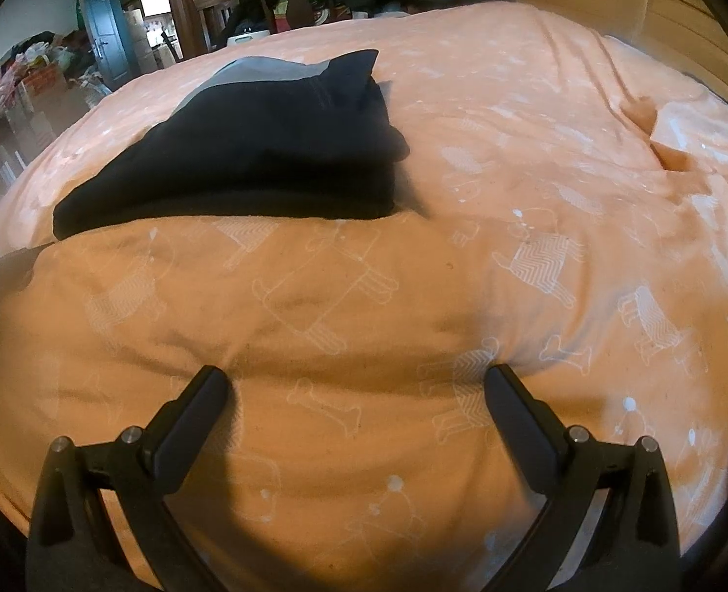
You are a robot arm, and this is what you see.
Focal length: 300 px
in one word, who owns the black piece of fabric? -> unknown
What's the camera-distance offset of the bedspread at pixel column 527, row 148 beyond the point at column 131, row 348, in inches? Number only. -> 3.5
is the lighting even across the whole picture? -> no, the near part is darker and shadowed while the far part looks brighter and a bit washed out.
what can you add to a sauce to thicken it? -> a cornstarch slurry
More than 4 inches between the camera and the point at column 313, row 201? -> Yes
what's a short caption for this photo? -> gripper facing dark folded cloth on a bed
